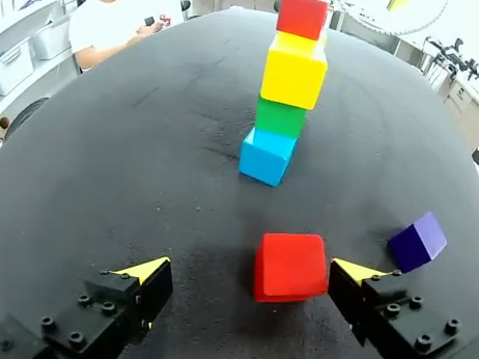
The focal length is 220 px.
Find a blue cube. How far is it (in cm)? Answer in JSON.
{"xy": [265, 154], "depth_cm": 13.6}
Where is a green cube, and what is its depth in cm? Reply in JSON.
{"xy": [275, 117], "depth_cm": 13.3}
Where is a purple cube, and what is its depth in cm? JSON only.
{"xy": [420, 242], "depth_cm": 10.8}
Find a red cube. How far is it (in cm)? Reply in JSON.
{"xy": [303, 16], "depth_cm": 10.8}
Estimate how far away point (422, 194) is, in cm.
17.1
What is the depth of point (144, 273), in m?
0.080
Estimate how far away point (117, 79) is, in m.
0.231
